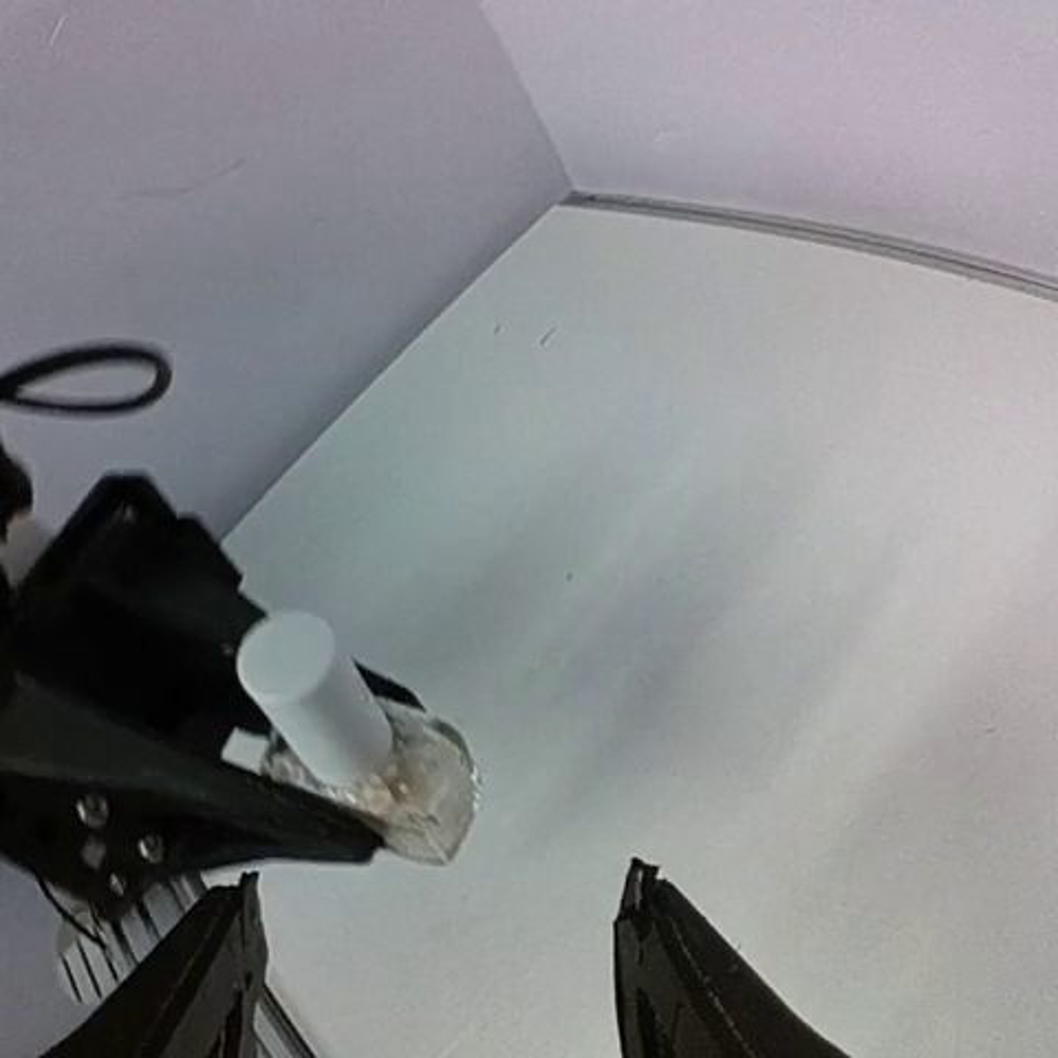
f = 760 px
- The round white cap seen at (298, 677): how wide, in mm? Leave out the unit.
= 15
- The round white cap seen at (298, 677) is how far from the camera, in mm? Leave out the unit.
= 107
